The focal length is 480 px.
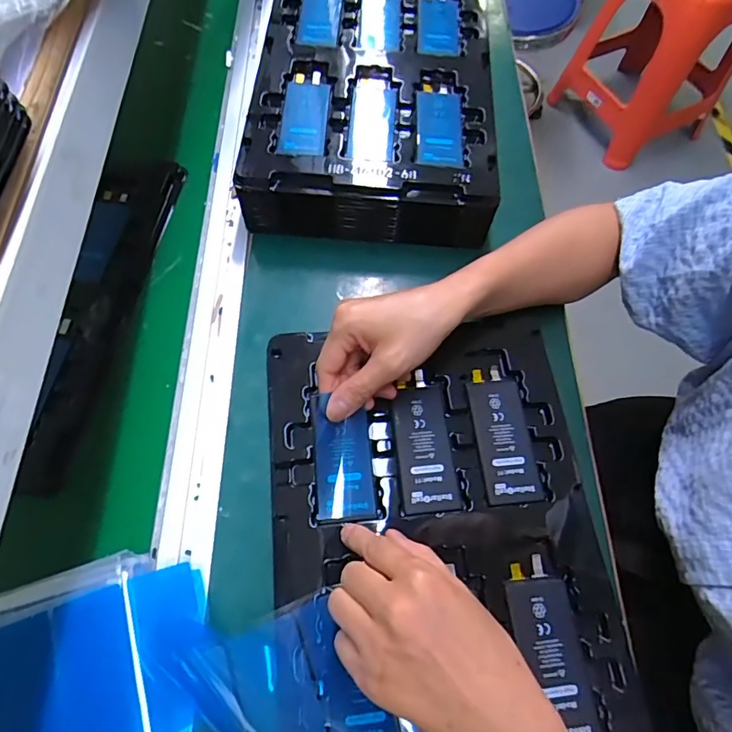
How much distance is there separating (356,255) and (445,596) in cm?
31.6

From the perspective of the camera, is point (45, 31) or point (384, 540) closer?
point (45, 31)

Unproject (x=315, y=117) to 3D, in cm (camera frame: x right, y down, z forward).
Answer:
(-4.7, -22.8, 44.3)

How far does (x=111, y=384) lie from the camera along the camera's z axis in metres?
0.401

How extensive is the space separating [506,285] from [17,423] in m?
0.313

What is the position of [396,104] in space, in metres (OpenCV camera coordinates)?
(0.029, -0.246, 0.455)

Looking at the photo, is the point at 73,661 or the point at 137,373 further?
the point at 137,373

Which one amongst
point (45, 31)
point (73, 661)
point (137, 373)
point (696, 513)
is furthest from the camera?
point (137, 373)

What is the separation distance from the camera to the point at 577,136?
1448 mm

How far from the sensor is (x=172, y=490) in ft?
1.229

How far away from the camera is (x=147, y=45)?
55.7 cm

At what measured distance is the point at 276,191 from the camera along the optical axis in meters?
0.422

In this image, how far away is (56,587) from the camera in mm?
310

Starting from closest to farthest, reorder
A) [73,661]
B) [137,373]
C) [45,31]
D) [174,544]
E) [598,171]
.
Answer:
[45,31]
[73,661]
[174,544]
[137,373]
[598,171]

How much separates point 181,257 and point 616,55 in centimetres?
160.7

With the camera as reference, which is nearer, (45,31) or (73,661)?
(45,31)

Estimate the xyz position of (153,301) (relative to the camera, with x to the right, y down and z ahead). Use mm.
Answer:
(-194, -59, 443)

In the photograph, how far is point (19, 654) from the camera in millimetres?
291

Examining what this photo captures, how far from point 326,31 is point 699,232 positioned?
15.70 inches

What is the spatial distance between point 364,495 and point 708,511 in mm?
228

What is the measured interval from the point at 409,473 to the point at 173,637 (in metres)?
0.190

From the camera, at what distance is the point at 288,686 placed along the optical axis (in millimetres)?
312

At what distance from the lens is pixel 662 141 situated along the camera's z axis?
4.537 ft
